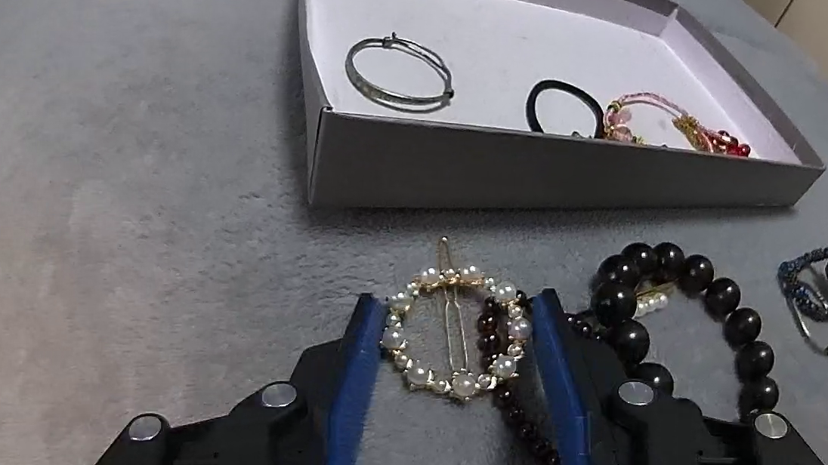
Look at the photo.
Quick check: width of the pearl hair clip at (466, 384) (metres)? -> 0.038 m.
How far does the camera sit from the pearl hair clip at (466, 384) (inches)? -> 4.4 in.
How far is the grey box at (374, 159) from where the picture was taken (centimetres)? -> 12.2 cm.
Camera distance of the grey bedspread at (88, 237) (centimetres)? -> 10.0 cm.
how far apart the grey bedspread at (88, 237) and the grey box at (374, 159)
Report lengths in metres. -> 0.087 m.
